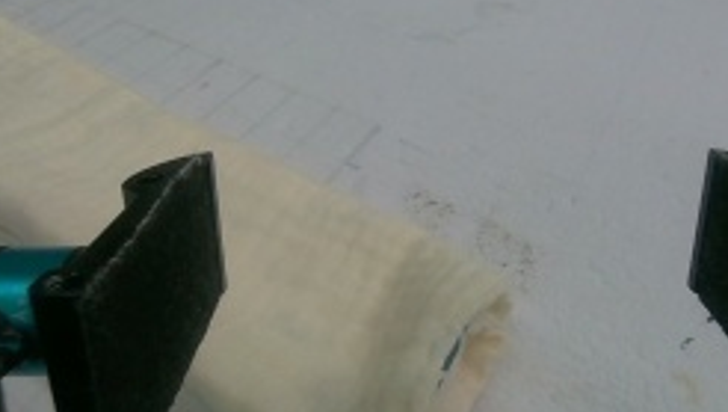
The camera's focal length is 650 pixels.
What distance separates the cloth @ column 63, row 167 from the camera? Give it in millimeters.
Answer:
192 millimeters
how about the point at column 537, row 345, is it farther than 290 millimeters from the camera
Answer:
no
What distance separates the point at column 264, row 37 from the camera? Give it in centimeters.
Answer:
28.5 centimeters
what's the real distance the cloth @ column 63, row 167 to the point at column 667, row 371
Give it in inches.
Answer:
7.2 inches
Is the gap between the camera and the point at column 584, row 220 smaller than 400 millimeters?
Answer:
yes
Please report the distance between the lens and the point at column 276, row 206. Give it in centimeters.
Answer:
19.3 centimeters
